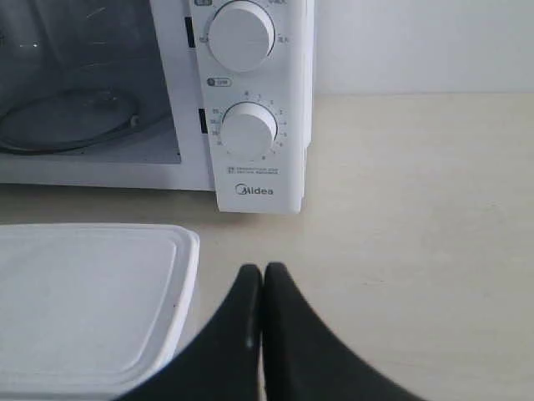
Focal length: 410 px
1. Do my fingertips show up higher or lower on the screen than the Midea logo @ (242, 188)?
Lower.
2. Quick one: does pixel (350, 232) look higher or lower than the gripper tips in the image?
Higher.
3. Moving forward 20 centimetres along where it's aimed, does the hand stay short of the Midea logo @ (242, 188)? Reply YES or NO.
YES.
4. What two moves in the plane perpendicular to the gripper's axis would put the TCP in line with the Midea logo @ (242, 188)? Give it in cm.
1.8 centimetres left, 6.4 centimetres down.
